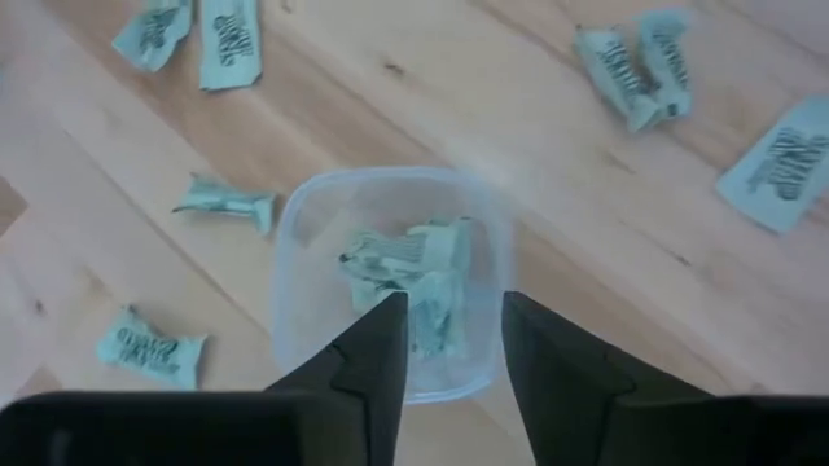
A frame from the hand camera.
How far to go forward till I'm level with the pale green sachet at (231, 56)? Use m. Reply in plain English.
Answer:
0.162m.
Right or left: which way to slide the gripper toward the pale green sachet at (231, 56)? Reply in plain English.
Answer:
Should be left.
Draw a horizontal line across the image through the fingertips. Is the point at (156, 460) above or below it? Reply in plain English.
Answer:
In the image, the point at (156, 460) is below the fingertips.
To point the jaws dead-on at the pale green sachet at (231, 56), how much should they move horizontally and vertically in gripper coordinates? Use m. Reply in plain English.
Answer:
It's 0.116m to the left and 0.067m up.
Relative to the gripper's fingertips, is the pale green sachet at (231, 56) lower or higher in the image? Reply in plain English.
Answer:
In the image, the pale green sachet at (231, 56) appears higher than the gripper's fingertips.
